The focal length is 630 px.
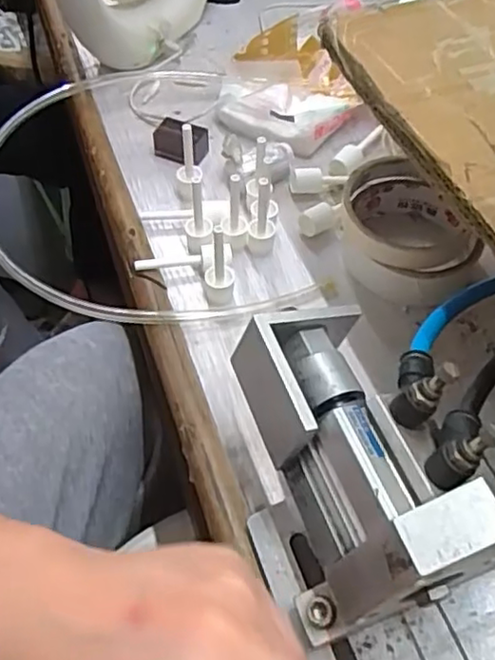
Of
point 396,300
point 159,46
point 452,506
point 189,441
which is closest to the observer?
point 452,506

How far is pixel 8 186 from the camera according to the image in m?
1.133

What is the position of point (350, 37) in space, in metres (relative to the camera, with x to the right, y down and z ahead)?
(0.056, -0.161, 0.332)

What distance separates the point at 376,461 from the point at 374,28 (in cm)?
23.3

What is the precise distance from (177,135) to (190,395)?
0.216 m

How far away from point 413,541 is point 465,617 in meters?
0.073

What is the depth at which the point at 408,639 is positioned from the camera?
0.286m

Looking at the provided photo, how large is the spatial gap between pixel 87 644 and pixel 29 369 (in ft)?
0.909

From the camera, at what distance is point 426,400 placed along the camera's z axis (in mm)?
256

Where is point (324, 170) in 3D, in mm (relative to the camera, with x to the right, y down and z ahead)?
(59, -123, 477)

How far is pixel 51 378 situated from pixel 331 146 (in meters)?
0.278

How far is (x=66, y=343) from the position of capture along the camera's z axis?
0.447m

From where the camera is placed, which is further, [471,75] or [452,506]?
[471,75]

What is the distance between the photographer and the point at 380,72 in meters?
0.318

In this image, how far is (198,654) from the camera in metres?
0.179

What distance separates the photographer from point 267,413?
29.4cm

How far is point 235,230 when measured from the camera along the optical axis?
427 mm

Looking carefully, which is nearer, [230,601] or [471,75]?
[230,601]

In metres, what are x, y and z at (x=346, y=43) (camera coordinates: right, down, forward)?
(0.054, -0.157, 0.332)

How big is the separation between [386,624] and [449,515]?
0.267 feet

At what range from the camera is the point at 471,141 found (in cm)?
28.5

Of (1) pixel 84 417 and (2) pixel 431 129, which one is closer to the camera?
(2) pixel 431 129

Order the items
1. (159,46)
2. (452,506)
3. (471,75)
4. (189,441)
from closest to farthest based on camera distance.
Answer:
(452,506) < (471,75) < (189,441) < (159,46)
